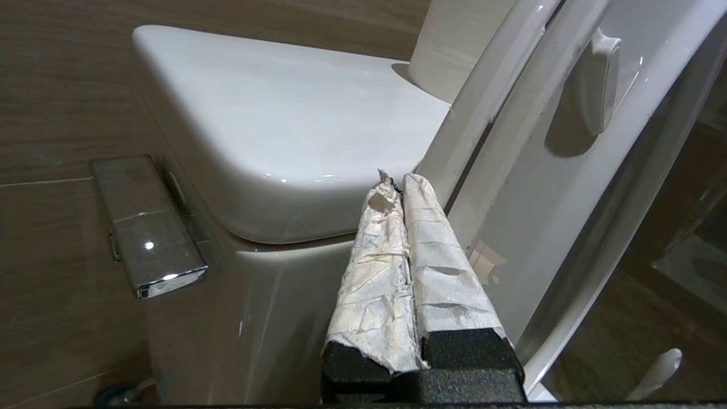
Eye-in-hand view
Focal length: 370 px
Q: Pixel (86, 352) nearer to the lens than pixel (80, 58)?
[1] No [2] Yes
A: 1
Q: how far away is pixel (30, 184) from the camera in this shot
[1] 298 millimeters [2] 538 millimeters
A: 1
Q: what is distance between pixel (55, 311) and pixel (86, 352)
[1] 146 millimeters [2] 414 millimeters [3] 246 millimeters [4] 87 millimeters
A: 4
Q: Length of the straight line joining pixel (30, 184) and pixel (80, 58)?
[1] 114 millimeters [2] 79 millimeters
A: 1
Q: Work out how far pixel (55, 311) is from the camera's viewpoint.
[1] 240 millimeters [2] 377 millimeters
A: 2
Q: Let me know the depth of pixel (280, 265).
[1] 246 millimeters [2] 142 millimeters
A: 2
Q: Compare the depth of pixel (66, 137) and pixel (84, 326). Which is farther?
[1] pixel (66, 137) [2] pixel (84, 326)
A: 2
